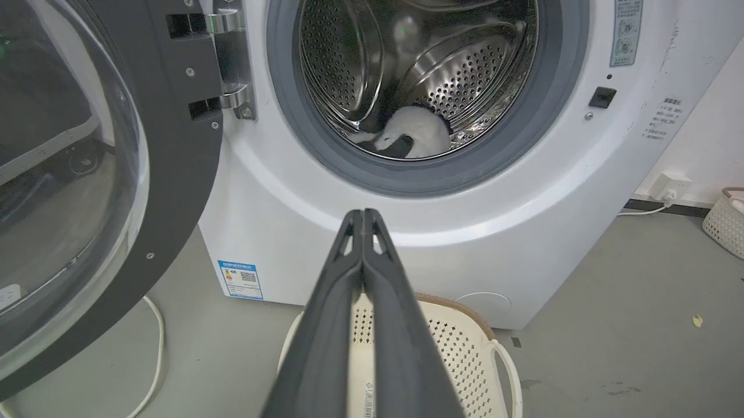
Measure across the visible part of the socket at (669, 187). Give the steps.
Real size ≈ 9.6 cm
Endpoints: (662, 199), (678, 174)
Size in pixels = sqrt((678 - 662)^2 + (199 - 174)^2) = 30 px
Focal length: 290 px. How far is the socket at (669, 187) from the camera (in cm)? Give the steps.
Depth = focal length * real size / size in pixels = 290 * 9.6 / 30 = 92.8 cm
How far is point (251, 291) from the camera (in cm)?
57.5
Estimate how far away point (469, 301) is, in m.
0.54
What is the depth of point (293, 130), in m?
0.38
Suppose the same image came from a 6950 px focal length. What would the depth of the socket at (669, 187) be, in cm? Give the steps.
Depth = focal length * real size / size in pixels = 6950 * 9.6 / 30 = 2224.0 cm
